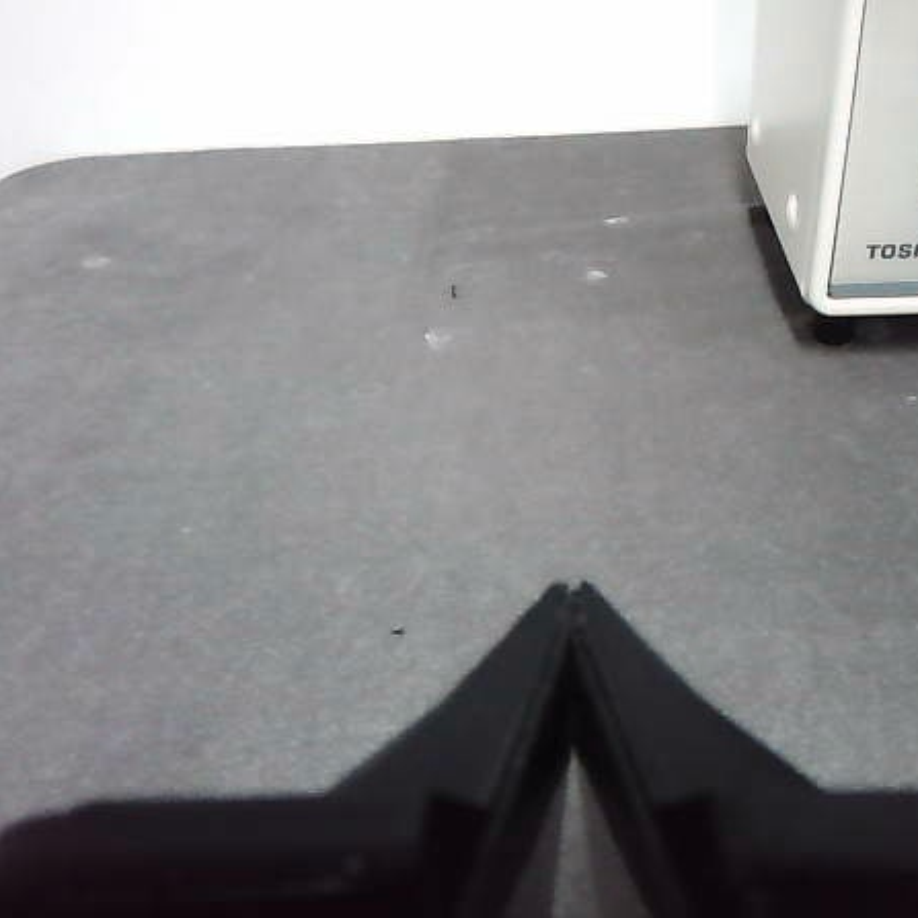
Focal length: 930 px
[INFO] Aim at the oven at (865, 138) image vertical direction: up
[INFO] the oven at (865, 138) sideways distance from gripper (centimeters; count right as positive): +11.1
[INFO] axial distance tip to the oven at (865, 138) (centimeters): 26.5
